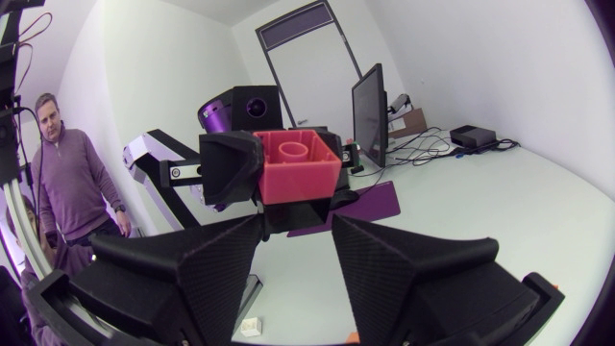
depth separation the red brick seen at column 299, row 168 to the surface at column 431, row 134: 39.3 inches
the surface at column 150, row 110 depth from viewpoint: 48.6 inches
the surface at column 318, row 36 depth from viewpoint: 96.0 inches
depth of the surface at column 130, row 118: 41.9 inches
